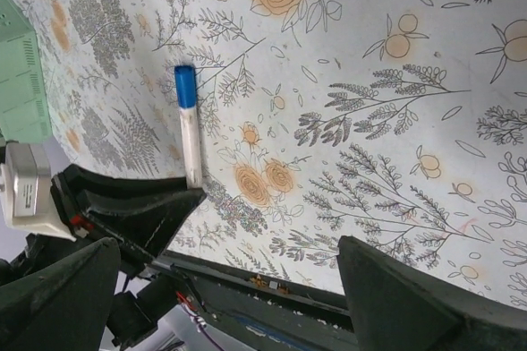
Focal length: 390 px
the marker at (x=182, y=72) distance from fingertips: 191 millimeters
